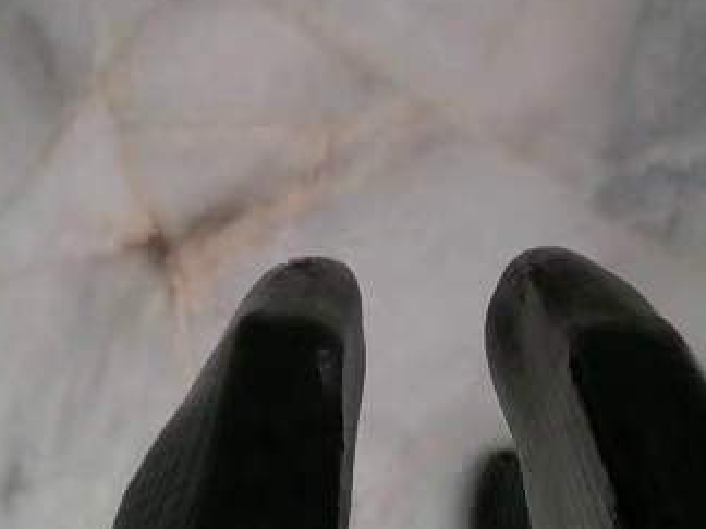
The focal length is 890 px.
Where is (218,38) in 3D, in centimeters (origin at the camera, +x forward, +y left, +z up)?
(74.0, 11.2, 18.9)

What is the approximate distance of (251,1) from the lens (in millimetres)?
743

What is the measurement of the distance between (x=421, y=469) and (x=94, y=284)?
29.7 cm

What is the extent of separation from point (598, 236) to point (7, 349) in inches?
18.83

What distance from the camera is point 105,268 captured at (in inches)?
28.39

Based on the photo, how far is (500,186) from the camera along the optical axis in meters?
0.706

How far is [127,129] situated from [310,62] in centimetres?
16.2

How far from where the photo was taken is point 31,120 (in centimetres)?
75.3

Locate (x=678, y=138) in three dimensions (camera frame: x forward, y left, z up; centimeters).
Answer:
(70.2, -25.9, 10.0)

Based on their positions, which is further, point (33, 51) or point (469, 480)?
point (33, 51)

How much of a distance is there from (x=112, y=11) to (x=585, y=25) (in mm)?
401

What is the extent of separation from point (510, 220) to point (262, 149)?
0.682ft

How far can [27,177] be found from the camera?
743 mm

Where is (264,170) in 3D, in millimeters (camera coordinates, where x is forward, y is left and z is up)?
(720, 72, 76)

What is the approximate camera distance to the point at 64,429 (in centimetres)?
70.6

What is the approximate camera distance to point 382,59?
72.5cm

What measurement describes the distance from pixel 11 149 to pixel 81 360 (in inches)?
7.57

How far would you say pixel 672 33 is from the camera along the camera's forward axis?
72.0 cm

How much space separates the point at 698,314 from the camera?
0.683 metres
